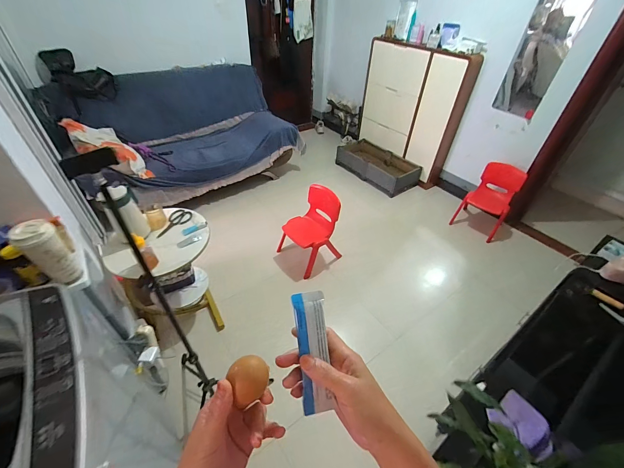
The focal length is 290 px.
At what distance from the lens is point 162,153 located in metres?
2.268

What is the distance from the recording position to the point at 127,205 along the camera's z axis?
1.159m

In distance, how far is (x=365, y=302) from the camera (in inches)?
73.79

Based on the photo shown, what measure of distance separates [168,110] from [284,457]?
253.6 cm

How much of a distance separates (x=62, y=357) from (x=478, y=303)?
199.2cm

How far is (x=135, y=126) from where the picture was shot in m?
2.256

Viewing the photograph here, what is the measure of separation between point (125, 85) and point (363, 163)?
6.807ft

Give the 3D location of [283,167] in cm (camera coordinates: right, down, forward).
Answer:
(-27.1, -63.7, 272.4)

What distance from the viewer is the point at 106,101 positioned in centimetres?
209.2

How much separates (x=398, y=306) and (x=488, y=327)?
52.6 centimetres

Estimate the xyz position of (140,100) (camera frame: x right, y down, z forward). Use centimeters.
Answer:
(-134.1, -104.3, 224.4)

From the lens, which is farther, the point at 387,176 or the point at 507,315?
the point at 387,176

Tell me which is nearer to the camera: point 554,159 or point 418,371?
point 418,371

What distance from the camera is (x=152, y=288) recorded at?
28.36 inches

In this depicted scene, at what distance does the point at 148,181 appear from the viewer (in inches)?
81.10

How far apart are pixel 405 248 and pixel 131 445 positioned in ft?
6.188

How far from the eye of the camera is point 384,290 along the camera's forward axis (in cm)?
190.1

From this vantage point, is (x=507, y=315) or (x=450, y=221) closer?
(x=507, y=315)

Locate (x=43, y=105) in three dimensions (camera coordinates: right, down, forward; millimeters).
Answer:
(-1751, -838, 1865)

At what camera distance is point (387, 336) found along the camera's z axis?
174.5 centimetres

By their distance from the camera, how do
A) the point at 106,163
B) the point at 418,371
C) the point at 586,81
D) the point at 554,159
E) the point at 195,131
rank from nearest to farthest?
the point at 106,163
the point at 418,371
the point at 586,81
the point at 554,159
the point at 195,131

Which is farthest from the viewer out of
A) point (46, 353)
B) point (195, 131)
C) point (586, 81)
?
point (195, 131)

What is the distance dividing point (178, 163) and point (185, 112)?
540mm
